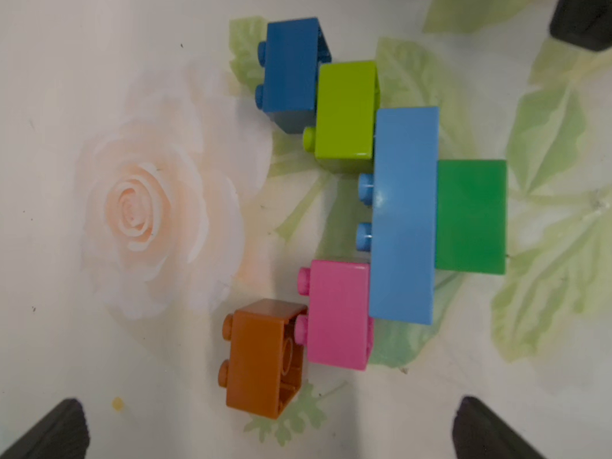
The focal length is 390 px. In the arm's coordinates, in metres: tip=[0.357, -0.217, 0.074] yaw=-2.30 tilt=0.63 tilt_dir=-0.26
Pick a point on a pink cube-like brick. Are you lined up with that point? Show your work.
Pink cube-like brick: pixel (333, 332)
Spot straight below the gripper: (310, 369)
Error right in the image ≈ 0.008 m
Error up in the image ≈ 0.012 m
Image right, in the arm's axes = (cos(yaw), sin(yaw)) = (cos(-2.30), sin(-2.30)) = (-0.666, -0.746)
Image up, in the arm's axes = (-sin(yaw), cos(yaw)) = (0.746, -0.666)
Move = error right × image right + error up × image up = 0.008 × (-0.666, -0.746) + 0.012 × (0.746, -0.666) = (0.004, -0.014) m
Target = tip + move = (0.357, -0.217) + (0.004, -0.014) = (0.361, -0.231) m
Length of the move = √(0.004² + (-0.014)²) = 0.015 m
Lined up (within 0.02 m)? 0.015 < 0.02, so yes
